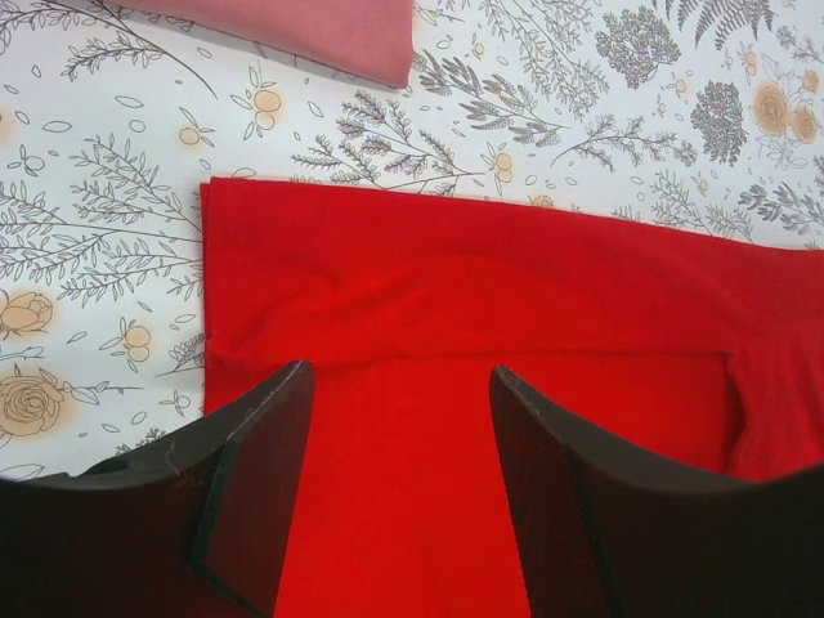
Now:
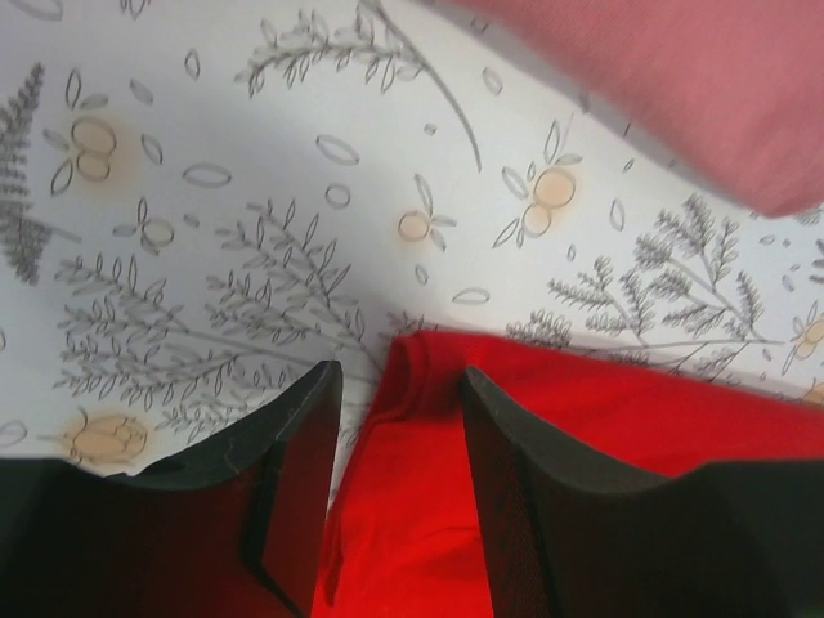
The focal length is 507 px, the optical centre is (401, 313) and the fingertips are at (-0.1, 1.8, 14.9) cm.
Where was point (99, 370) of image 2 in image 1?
[12, 259]
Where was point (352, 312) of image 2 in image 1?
[169, 195]
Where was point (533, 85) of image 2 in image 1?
[228, 50]
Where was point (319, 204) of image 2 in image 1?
[128, 132]
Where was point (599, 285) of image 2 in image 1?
[326, 153]
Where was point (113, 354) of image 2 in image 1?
[19, 246]
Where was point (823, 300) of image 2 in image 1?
[492, 140]
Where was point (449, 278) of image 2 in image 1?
[224, 163]
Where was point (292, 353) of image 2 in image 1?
[138, 228]
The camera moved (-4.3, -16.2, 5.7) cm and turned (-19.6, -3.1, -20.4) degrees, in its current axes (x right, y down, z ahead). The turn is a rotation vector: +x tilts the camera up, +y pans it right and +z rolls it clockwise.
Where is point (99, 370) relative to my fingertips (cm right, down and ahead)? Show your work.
Match in image 1: (12, 259)
Lens distortion: small
Without the rotation = (12, 259) rotated by (19.6, 3.1, 20.4) degrees = (79, -71)
Disparity in y = -71 - 370 = -441 px
Pixels from centre = -71 - 313 = -384 px
Depth = (focal length * move down - pixels from centre * move ahead) / disparity = (507 * (-16.2) - (-384) * 5.7) / (-441) = (-8213.4 - (-2188.8)) / (-441) = -6024.6 / (-441) = 13.7 cm
Right of the camera = (x - centre x) * depth / focal length = (99 - 401) * 13.7 / 507 = -8.2 cm
Down from the camera = (y - centre y) * depth / focal length = (370 - 313) * 13.7 / 507 = 1.5 cm
Offset = (right, down, depth) - fingertips = (-8.2, 1.5, 13.7) - (-0.1, 1.8, 14.9) = (-8.1, -0.3, -1.2) cm
Between the fingers? no
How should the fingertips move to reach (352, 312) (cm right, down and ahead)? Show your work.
Match in image 1: (169, 195)
Lens distortion: small
Without the rotation = (169, 195) rotated by (19.6, 3.1, 20.4) degrees = (260, -91)
Disparity in y = -91 - 312 = -403 px
Pixels from centre = -91 - 313 = -404 px
Depth = (focal length * move down - pixels from centre * move ahead) / disparity = (507 * (-16.2) - (-404) * 5.7) / (-403) = (-8213.4 - (-2302.8)) / (-403) = -5910.6 / (-403) = 14.7 cm
Right of the camera = (x - centre x) * depth / focal length = (352 - 401) * 14.7 / 507 = -1.4 cm
Down from the camera = (y - centre y) * depth / focal length = (312 - 313) * 14.7 / 507 = 0.0 cm
Offset = (right, down, depth) - fingertips = (-1.4, 0.0, 14.7) - (-0.1, 1.8, 14.9) = (-1.3, -1.8, -0.2) cm
Between the fingers? maybe
